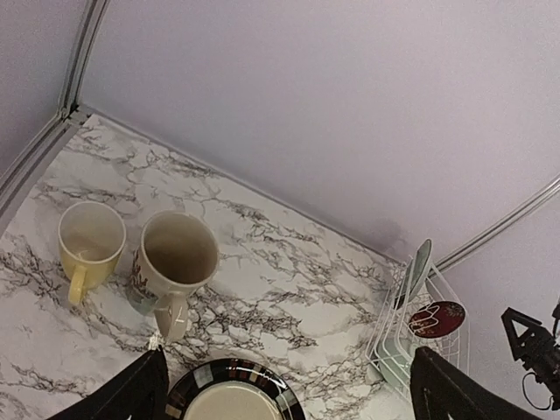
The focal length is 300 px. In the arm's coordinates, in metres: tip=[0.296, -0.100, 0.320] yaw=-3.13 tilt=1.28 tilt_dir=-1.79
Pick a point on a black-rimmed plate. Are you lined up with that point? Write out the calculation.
Black-rimmed plate: at (224, 388)
Spot straight below the gripper: (133, 405)
Error right in the image ~ 0.119 m
Error up in the image ~ 0.049 m
Image right, in the arm's axes = (cos(yaw), sin(yaw)) = (cos(-3.13), sin(-3.13)) = (-1.000, -0.012)
Image up, in the arm's axes = (-sin(yaw), cos(yaw)) = (0.012, -1.000)
Move = error right * image right + error up * image up = 0.119 * (-1.000, -0.012) + 0.049 * (0.012, -1.000) = (-0.118, -0.050) m
New position = tip + move = (0.296, -0.100) + (-0.118, -0.050) = (0.178, -0.150) m
Length of the move = sqrt((-0.118)**2 + (-0.050)**2) = 0.128 m
Lined up (within 0.02 m)? 0.128 >= 0.02, so no
